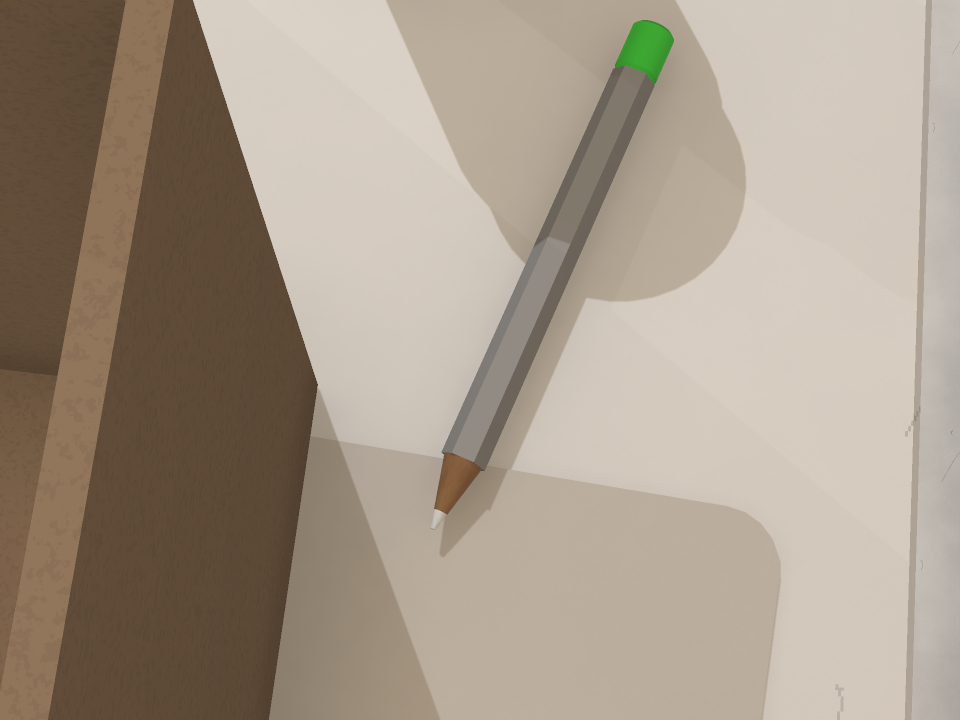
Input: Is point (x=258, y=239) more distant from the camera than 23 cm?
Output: yes
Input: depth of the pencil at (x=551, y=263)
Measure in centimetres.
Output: Estimated at 45.3 cm.
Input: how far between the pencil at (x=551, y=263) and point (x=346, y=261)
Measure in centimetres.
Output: Close to 5.0 cm.
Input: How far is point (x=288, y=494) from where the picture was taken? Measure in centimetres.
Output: It's 42.3 cm away.
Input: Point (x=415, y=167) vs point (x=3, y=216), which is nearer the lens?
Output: Point (x=3, y=216), it seems.
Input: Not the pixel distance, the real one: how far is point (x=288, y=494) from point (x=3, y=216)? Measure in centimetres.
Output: About 11.1 cm, straight-line.
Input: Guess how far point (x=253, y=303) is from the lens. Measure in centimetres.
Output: 33.8 cm from the camera.
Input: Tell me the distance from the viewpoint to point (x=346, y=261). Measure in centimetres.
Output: Around 46.4 cm.
